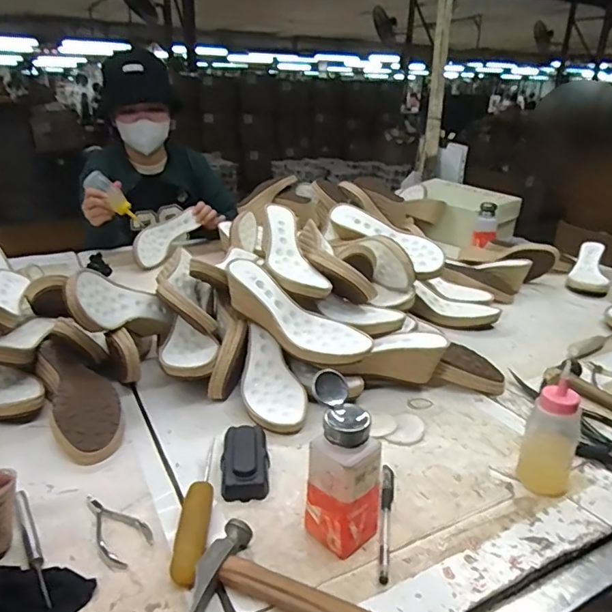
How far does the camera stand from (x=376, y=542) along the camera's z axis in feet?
1.55

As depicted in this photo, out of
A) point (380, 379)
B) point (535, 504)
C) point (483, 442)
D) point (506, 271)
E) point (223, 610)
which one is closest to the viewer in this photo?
point (223, 610)

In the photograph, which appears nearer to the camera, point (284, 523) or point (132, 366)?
point (284, 523)

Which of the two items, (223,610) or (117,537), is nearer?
(223,610)

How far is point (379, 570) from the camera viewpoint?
44.7 centimetres

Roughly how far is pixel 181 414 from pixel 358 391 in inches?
9.33

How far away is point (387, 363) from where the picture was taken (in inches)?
27.31

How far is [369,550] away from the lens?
467 mm

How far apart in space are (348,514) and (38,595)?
264 millimetres

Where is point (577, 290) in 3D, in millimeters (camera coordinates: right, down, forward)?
(590, -34, 1125)

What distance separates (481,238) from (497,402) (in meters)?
0.72

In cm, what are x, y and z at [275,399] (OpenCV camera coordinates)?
(-4.2, 12.6, 68.1)

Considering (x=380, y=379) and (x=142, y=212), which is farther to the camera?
(x=142, y=212)

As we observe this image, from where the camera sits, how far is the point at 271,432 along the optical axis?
0.62 m

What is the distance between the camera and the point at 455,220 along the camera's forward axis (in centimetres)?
145.5

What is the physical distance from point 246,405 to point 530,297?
71.2cm

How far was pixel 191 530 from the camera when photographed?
46.2cm

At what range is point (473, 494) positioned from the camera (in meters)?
0.54

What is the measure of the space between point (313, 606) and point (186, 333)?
446 mm

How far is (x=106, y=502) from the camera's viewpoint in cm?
51.7

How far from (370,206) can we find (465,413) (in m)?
0.82

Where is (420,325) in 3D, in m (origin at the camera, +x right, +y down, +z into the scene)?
(0.180, 0.032, 0.808)

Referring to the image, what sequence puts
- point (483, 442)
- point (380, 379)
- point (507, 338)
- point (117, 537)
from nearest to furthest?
point (117, 537), point (483, 442), point (380, 379), point (507, 338)
